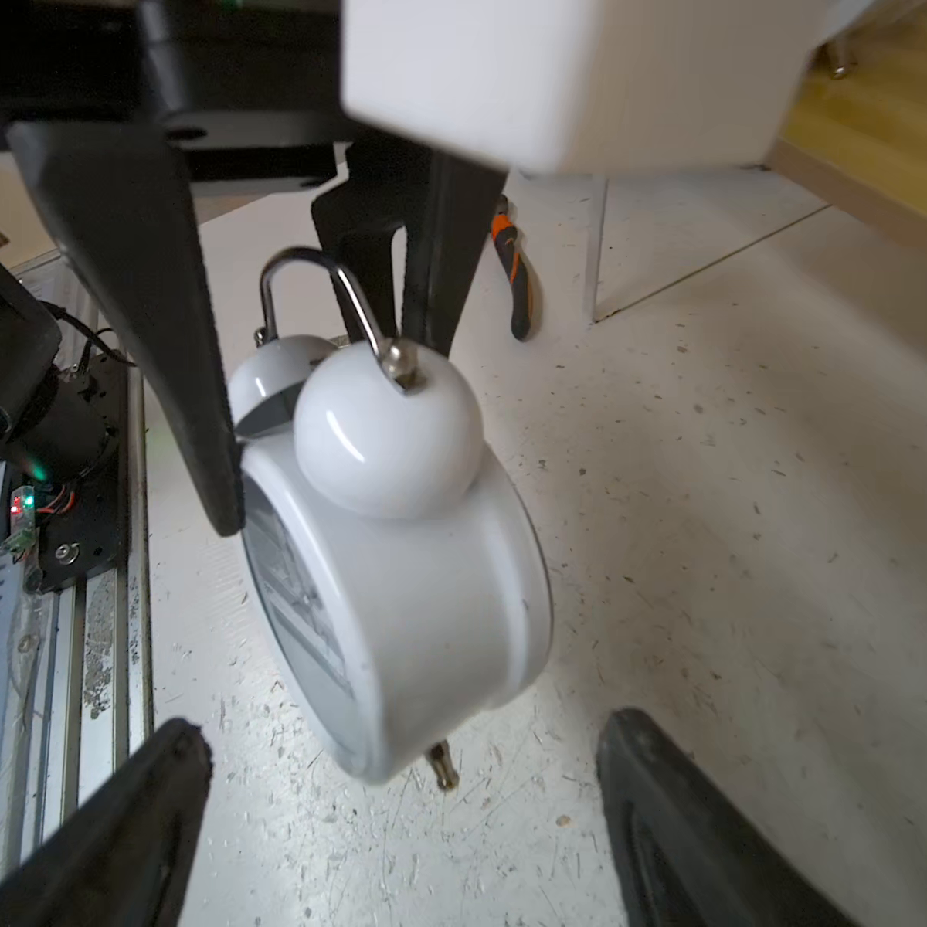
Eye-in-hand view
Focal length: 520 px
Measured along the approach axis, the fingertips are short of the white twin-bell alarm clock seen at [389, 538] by 18 mm.
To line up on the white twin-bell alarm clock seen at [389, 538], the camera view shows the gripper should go up.
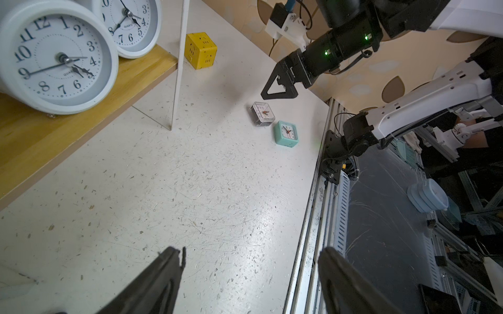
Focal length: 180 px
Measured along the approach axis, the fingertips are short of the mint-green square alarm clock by 409 mm.
